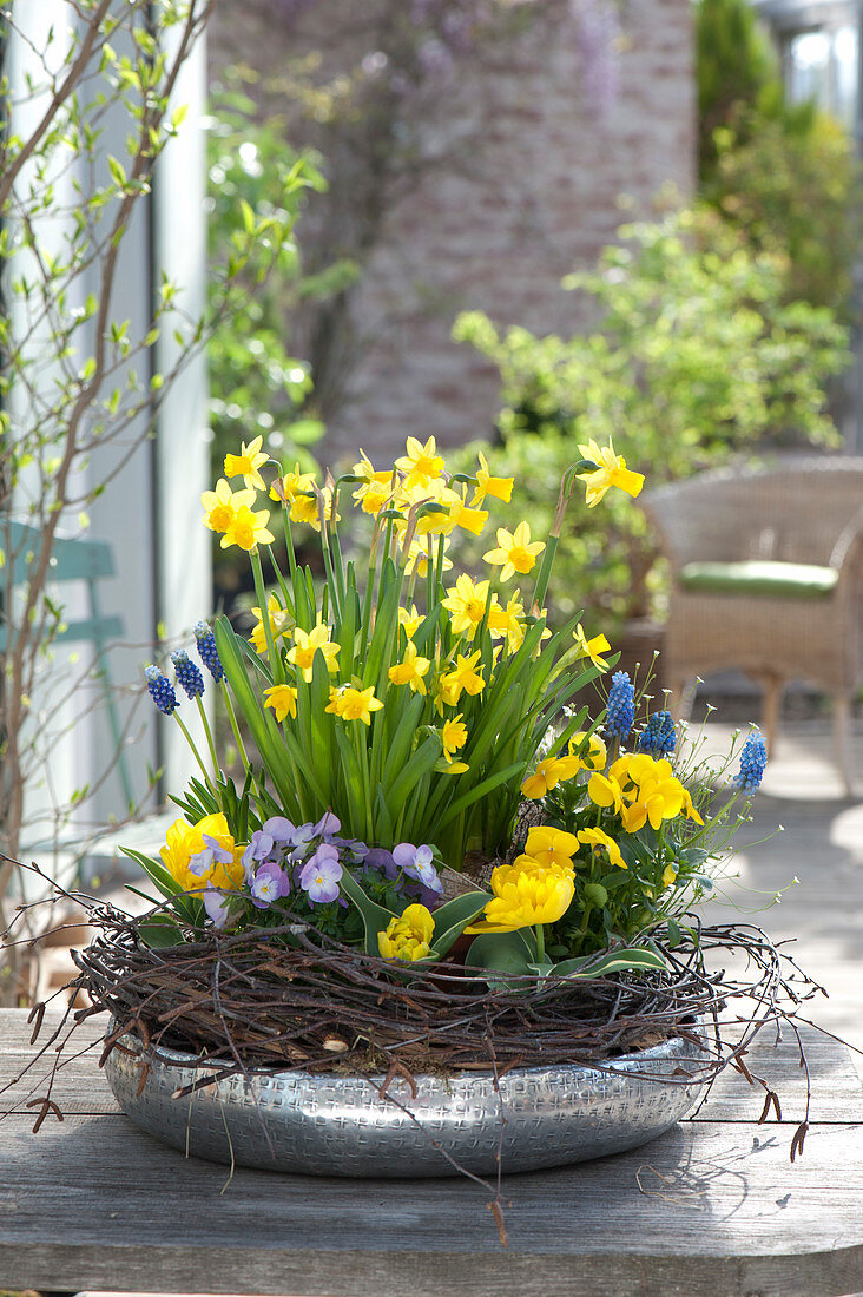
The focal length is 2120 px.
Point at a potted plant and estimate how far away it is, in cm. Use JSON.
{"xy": [420, 857], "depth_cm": 149.6}
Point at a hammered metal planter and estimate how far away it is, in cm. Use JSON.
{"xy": [427, 1124], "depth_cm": 143.5}
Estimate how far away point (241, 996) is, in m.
1.46
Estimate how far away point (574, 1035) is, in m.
1.46
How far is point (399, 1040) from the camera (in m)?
1.44
